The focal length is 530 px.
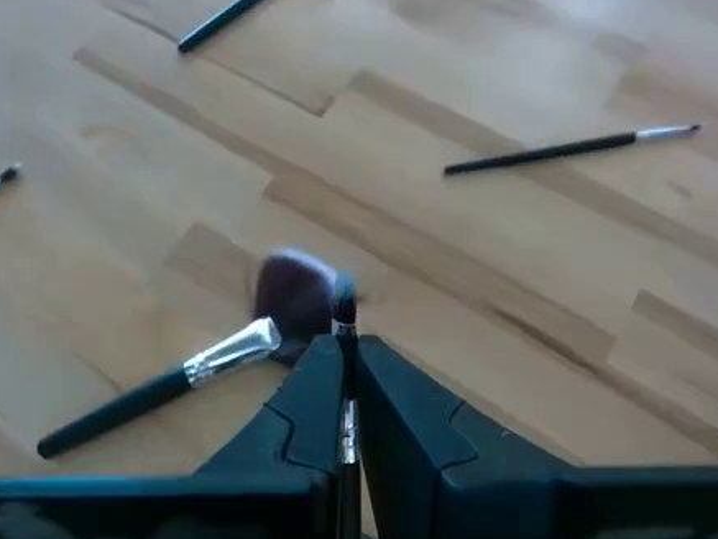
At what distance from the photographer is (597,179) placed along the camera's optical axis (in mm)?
291

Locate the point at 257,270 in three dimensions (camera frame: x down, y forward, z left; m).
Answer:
(0.000, 0.264, 0.051)

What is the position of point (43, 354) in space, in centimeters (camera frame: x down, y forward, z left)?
(4.1, 24.2, 15.2)

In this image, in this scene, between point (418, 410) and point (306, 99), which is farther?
point (306, 99)

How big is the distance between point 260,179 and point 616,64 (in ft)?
0.70

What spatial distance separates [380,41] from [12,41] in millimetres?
228

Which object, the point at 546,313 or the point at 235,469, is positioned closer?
the point at 235,469

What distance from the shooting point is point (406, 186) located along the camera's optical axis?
0.28 m

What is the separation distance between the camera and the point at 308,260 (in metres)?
0.26

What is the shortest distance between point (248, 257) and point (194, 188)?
0.167 ft

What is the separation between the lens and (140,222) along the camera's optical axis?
0.27 meters

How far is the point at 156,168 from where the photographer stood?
0.28 m

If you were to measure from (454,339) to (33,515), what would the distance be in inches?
9.19

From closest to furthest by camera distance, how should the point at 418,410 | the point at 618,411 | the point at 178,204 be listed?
the point at 418,410 < the point at 618,411 < the point at 178,204

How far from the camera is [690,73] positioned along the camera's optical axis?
12.59 inches

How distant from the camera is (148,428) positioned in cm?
23.3

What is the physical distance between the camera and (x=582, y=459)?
23.9 cm

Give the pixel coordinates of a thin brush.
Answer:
[345,332]
